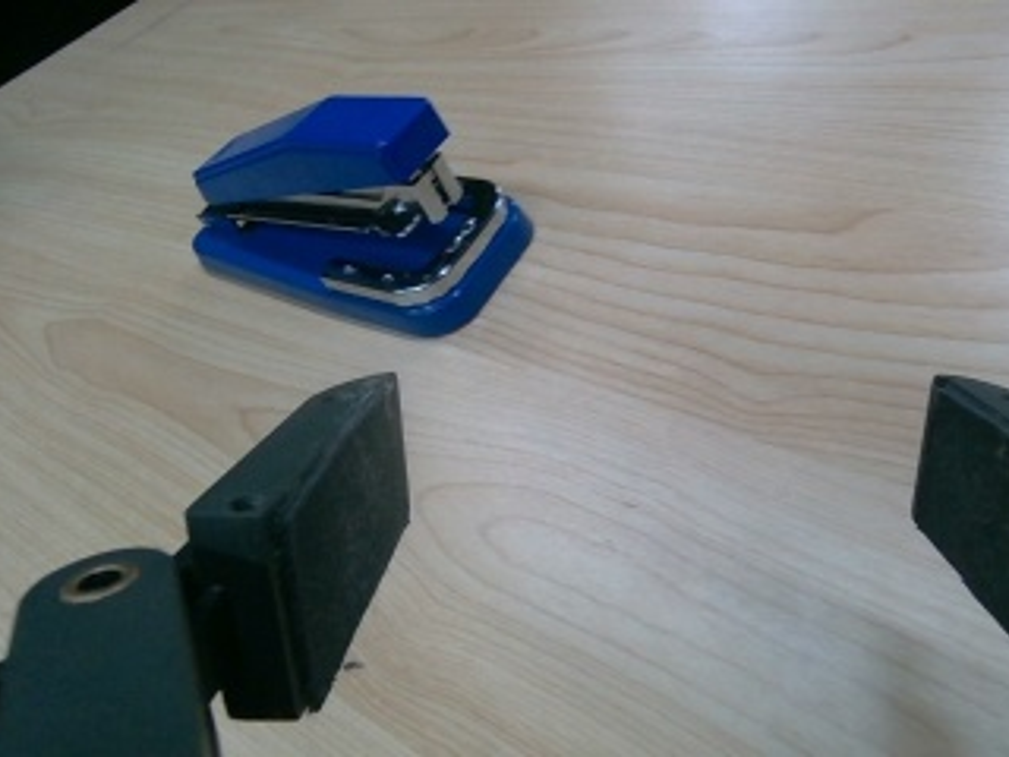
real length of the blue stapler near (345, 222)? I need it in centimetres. 10.7
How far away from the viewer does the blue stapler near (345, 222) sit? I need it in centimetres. 21.5
